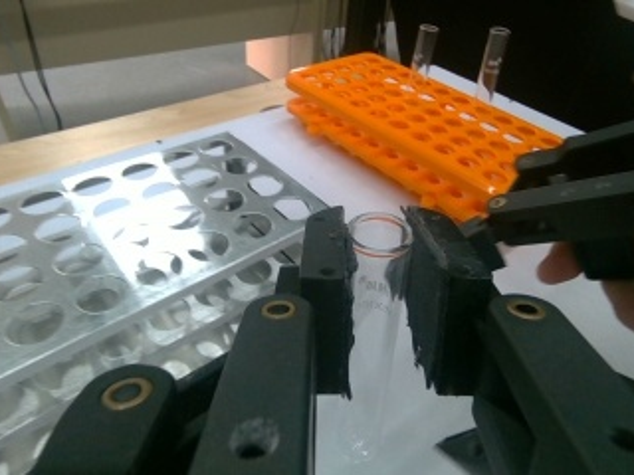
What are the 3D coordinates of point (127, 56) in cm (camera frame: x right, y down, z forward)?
(-61.1, -58.7, 140.4)

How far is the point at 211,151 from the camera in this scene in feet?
0.821

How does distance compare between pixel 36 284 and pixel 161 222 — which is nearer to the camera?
pixel 36 284

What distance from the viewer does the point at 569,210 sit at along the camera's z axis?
0.140 metres

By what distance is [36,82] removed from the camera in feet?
4.330

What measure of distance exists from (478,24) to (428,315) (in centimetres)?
128.8

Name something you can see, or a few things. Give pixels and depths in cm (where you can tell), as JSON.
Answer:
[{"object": "orange rack", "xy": [417, 109], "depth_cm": 37.1}, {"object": "clear glass test tube", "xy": [377, 305]}, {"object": "silver rack", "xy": [60, 268], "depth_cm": 17.6}]

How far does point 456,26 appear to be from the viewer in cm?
121.7

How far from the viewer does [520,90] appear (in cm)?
110.1

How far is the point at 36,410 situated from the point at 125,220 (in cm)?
8.3

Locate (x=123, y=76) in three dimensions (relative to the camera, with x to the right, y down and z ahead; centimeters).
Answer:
(-92.5, -77.5, 208.3)

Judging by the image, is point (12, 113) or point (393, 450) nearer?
point (393, 450)

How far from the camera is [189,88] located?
6.672 feet

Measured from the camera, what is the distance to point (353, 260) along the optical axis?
0.313 ft

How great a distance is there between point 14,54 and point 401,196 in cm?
137.5

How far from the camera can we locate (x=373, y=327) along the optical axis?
10.9 cm

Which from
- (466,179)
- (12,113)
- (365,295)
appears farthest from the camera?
(12,113)

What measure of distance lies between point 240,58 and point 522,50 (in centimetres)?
168.5
